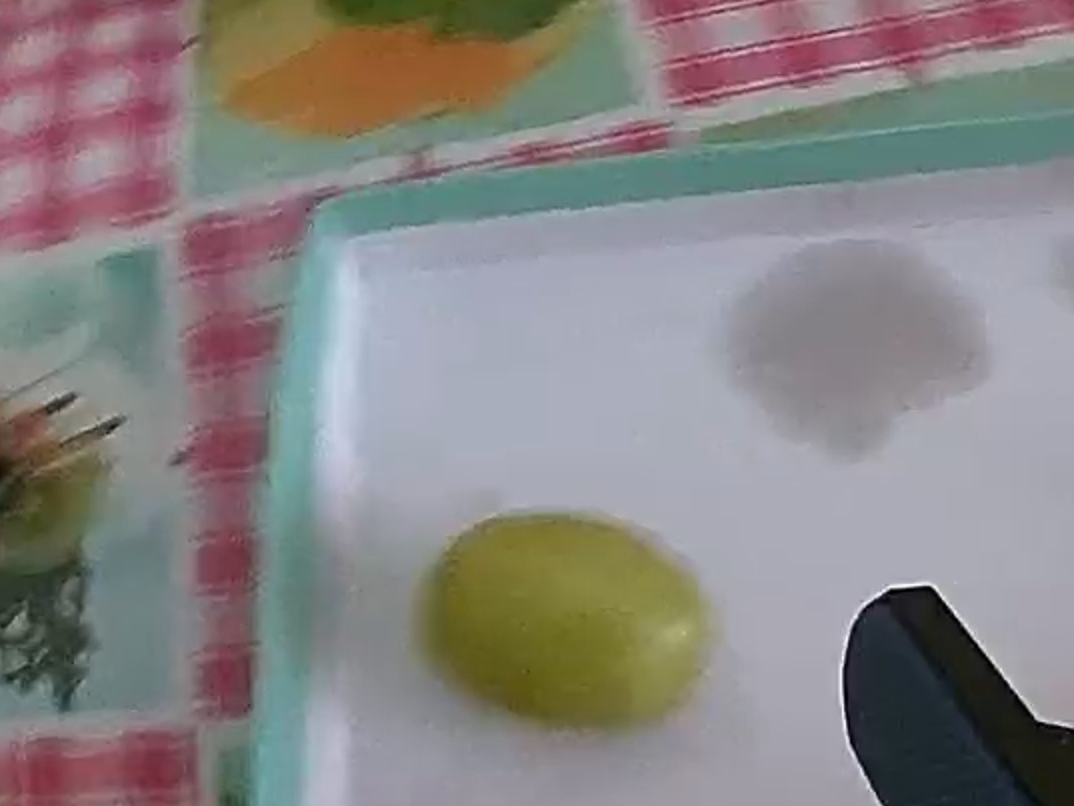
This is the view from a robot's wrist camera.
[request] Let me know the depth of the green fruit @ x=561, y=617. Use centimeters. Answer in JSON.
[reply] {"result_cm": 19.9}
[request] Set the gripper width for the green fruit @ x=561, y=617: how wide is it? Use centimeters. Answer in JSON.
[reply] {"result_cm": 5.0}
